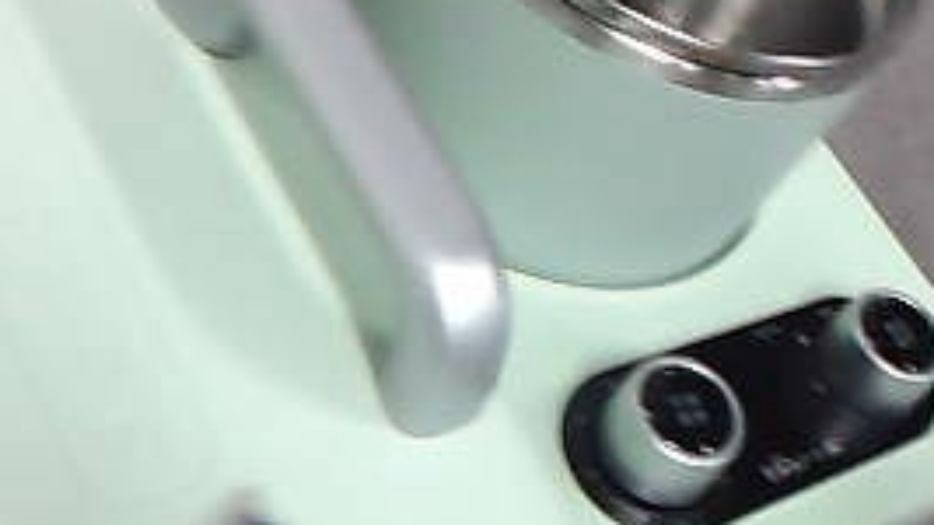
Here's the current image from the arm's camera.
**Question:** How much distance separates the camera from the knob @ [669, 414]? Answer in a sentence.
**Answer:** The distance from the camera to the knob @ [669, 414] is 39.3 cm.

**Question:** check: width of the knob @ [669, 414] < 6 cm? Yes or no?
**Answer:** Yes.

